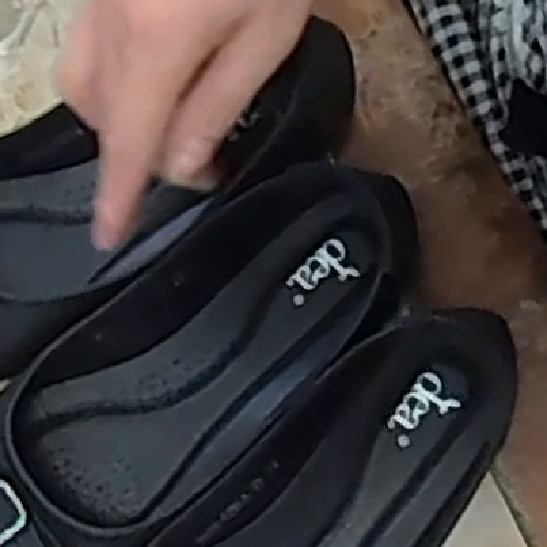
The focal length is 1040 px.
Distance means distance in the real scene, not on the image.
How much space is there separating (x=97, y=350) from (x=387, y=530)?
5.35 inches

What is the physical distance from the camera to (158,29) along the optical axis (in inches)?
13.14

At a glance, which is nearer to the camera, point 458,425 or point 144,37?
point 144,37

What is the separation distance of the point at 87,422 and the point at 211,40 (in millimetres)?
169

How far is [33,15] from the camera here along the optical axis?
1.543 feet

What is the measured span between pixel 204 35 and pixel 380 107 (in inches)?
5.51

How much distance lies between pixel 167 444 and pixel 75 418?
0.129ft

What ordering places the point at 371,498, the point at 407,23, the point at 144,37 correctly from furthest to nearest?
the point at 407,23 > the point at 371,498 > the point at 144,37

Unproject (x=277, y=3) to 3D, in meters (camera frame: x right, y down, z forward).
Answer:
(0.001, -0.088, 0.339)

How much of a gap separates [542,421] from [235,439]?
0.13 m

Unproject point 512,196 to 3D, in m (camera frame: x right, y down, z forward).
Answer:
(0.106, -0.034, 0.459)

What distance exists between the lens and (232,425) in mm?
418

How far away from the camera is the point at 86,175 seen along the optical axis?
0.44 metres

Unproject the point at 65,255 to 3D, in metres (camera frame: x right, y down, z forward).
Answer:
(-0.087, -0.007, 0.441)

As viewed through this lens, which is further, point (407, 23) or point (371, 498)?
point (407, 23)

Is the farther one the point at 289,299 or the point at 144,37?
the point at 289,299

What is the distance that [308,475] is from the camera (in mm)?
410

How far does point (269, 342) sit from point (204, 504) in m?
0.07

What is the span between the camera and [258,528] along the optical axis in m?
0.41

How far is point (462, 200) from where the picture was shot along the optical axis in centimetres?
45.5

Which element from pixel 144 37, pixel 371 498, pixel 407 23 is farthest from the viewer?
pixel 407 23

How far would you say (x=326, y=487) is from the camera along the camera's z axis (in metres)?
0.41

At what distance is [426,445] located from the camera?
16.21 inches
